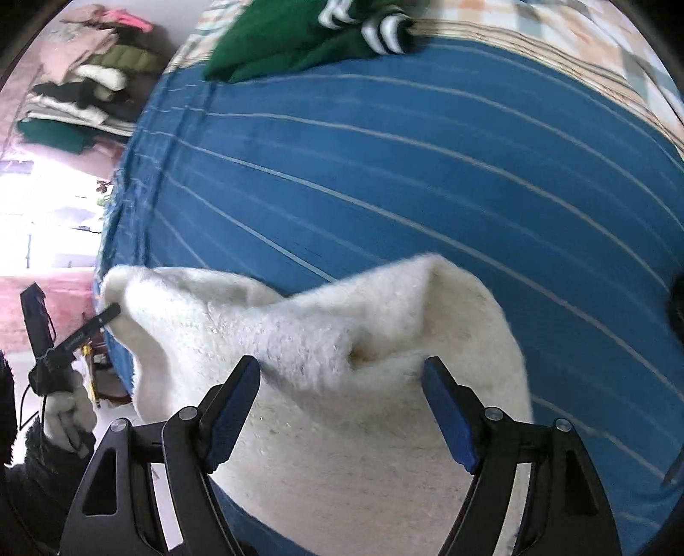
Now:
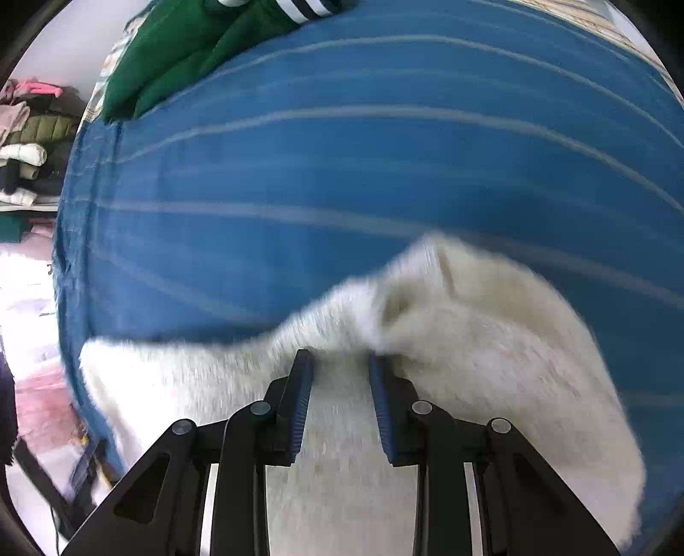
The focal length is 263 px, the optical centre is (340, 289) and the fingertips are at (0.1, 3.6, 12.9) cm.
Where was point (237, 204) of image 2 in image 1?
[309, 180]
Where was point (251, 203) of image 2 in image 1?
[321, 186]
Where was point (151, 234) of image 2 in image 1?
[233, 180]
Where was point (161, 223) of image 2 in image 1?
[245, 174]
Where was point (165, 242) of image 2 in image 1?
[244, 189]
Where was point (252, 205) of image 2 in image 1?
[321, 187]
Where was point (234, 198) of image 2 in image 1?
[308, 176]
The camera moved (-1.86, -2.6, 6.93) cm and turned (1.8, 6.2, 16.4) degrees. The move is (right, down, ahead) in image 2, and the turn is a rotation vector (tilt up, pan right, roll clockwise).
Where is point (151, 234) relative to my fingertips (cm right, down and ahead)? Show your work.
In image 1: (233, 180)
Lens distortion: too large to triangulate
Depth ≈ 17.7 cm
Right of the camera ≈ -16.0 cm
Down from the camera ≈ -4.7 cm
From the fingertips = (right, down, depth) - fingertips = (-16.0, -4.7, 17.7) - (0.1, 3.6, 12.9) = (-16.1, -8.3, 4.8) cm
Between the fingers? no
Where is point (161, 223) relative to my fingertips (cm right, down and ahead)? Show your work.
In image 1: (245, 174)
Lens distortion: too large to triangulate
Depth ≈ 17.1 cm
Right of the camera ≈ -14.4 cm
Down from the camera ≈ -5.4 cm
From the fingertips = (right, down, depth) - fingertips = (-14.4, -5.4, 17.1) - (0.1, 3.6, 12.9) = (-14.5, -9.0, 4.2) cm
Between the fingers? no
